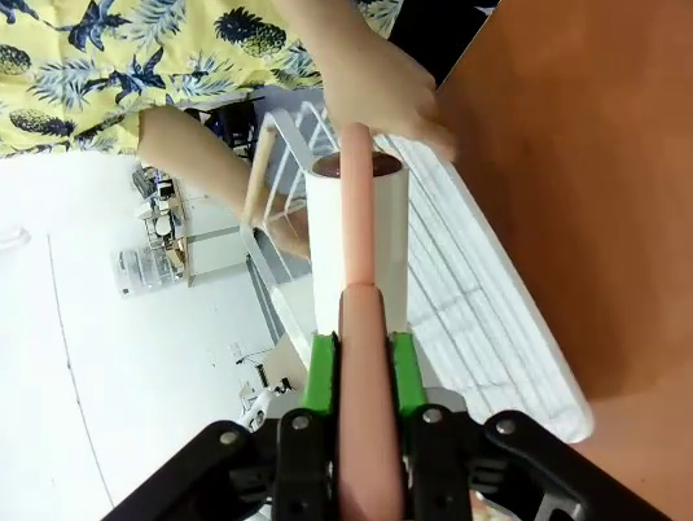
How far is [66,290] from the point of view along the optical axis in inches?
166.86

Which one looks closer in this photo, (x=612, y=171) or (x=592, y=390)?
(x=612, y=171)

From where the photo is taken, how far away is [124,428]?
13.164 feet

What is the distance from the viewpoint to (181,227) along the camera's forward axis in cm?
420.8

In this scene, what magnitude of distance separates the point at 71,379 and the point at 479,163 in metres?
4.674

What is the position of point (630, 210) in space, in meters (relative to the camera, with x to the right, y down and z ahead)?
(0.245, -0.043, 0.354)

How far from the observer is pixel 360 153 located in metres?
0.160

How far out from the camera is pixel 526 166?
45.5 centimetres

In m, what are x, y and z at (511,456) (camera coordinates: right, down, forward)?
(0.038, 0.046, 0.098)

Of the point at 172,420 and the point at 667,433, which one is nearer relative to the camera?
the point at 667,433

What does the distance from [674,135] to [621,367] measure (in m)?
0.225

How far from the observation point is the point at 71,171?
4.154 metres

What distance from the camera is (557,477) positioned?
0.088 m

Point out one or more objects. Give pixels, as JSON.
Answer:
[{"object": "rack", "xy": [477, 306]}]

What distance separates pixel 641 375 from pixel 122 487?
467.6cm

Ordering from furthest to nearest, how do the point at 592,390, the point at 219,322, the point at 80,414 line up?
the point at 219,322
the point at 80,414
the point at 592,390

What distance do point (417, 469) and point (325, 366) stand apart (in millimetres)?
48

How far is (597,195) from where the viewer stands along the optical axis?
1.252 ft
